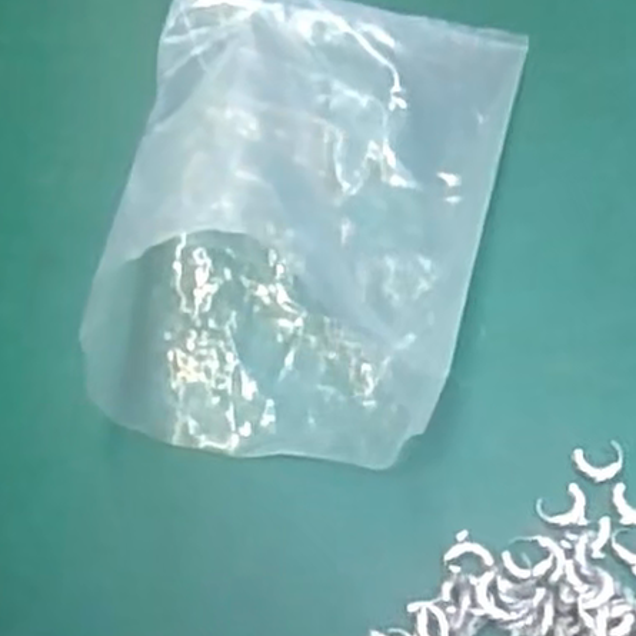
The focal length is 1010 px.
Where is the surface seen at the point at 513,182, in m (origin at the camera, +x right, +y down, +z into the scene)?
(0.072, -0.050, 0.366)

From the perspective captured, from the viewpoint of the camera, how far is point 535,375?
323 millimetres

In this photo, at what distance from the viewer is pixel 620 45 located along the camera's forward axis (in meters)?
0.400

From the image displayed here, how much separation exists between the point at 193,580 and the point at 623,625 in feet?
0.389

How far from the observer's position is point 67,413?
32.2 centimetres

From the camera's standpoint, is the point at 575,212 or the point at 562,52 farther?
the point at 562,52

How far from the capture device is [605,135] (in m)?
0.377

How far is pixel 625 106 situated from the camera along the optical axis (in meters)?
0.384

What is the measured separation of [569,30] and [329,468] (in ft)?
0.698

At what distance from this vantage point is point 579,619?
27.6 cm

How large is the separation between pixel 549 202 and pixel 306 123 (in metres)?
0.096

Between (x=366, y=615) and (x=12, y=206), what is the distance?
20.1 cm

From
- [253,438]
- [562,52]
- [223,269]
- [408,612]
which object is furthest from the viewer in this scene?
[562,52]

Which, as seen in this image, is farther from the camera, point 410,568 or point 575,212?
point 575,212

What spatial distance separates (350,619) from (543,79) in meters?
0.221

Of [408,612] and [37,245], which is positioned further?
[37,245]

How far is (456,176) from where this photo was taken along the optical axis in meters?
0.365

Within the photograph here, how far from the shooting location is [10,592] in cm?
29.5

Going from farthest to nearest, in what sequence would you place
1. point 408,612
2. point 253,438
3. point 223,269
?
point 223,269 → point 253,438 → point 408,612

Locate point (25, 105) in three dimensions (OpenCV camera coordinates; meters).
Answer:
(-0.118, -0.086, 0.403)

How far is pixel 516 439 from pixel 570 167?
0.369ft

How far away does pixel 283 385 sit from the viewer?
0.326 meters

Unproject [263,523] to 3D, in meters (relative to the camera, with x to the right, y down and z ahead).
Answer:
(-0.016, 0.061, 0.302)
